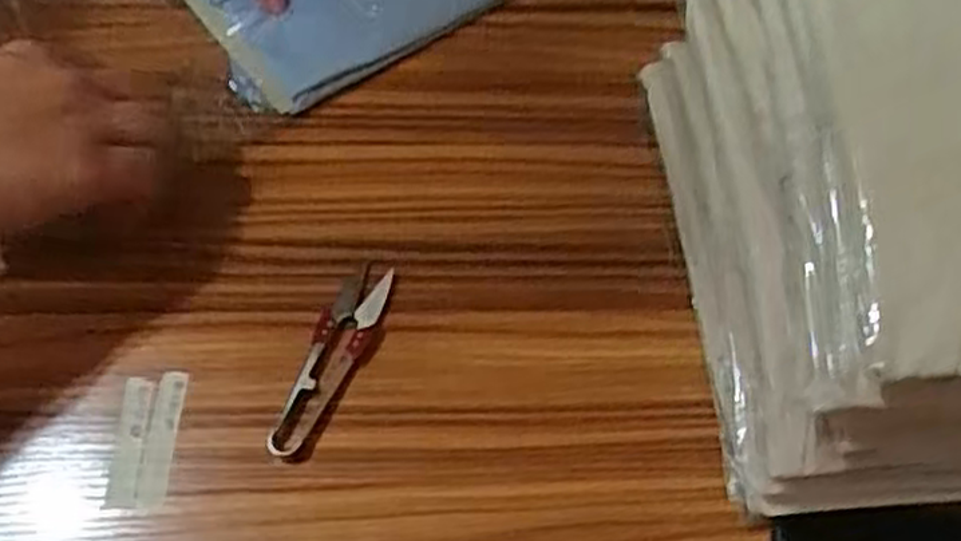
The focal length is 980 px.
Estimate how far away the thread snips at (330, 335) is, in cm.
45.5
